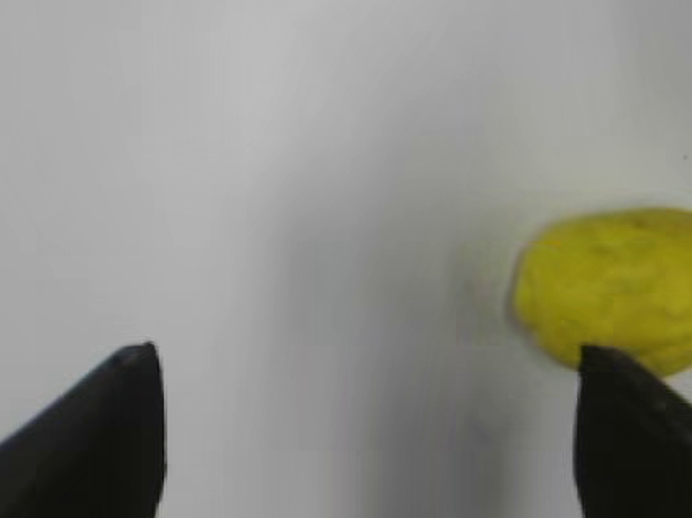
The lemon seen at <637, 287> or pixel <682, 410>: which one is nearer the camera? pixel <682, 410>
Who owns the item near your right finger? The photo can't tell me that.
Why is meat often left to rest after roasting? Resting lets the juices settle back through the meat so that fewer run out when it's cut.
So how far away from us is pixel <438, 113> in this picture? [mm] 324 mm
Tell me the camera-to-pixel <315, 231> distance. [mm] 337 mm
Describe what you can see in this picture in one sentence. A blurry view of a plain pale grey surface with a rounded yellow object on the right and two dark gripper fingers at the lower corners.
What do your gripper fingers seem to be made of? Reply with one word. Plastic
